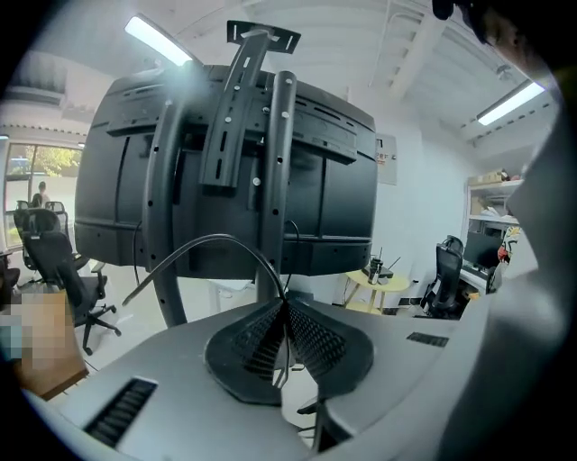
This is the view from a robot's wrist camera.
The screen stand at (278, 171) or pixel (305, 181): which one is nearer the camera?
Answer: screen stand at (278, 171)
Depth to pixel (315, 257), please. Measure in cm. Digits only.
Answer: 40.1
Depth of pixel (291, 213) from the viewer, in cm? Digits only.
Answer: 38.8
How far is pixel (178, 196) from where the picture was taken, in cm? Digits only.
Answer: 26.4
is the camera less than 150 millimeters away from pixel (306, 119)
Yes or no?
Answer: No
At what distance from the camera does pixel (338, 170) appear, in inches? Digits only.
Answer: 16.8
